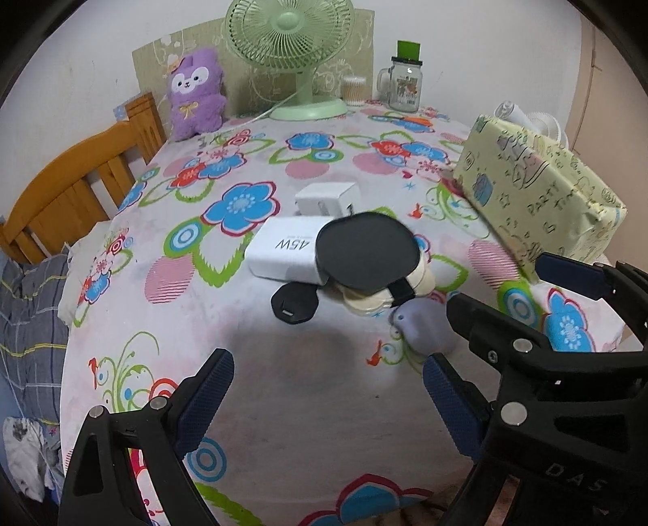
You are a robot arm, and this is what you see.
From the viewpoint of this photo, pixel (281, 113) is 0.417m away.
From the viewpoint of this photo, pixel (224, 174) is 0.290m away.
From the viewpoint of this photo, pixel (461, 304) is 0.096m away.
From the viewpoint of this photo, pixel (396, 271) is 0.150m away.
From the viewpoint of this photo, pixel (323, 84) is 0.488m away.
